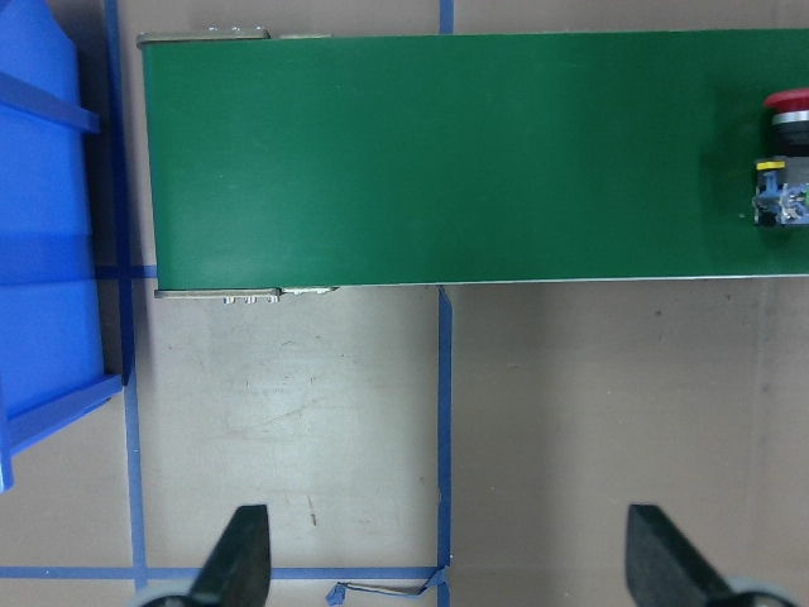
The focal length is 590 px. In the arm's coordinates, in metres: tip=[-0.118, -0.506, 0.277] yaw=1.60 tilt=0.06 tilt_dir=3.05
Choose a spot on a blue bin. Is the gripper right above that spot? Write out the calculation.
Blue bin: at (54, 382)
Spot straight below the gripper: (425, 359)
Gap right in the image ≈ -0.241 m
Gap up in the image ≈ 0.000 m
Image right, in the arm's axes = (cos(yaw), sin(yaw)) = (cos(1.60), sin(1.60)) = (-0.029, 1.000)
Image up, in the arm's axes = (-sin(yaw), cos(yaw)) = (-1.000, -0.029)
Move = gap right · image right + gap up · image up = -0.241 · (-0.029, 1.000) + 0.000 · (-1.000, -0.029) = (0.007, -0.241) m
Goal = tip + move = (-0.118, -0.506) + (0.007, -0.241) = (-0.111, -0.747) m
Length of the move = √(0.007² + (-0.241)²) = 0.241 m
Lined up (within 0.02 m)? 0.241 ≥ 0.02, so no
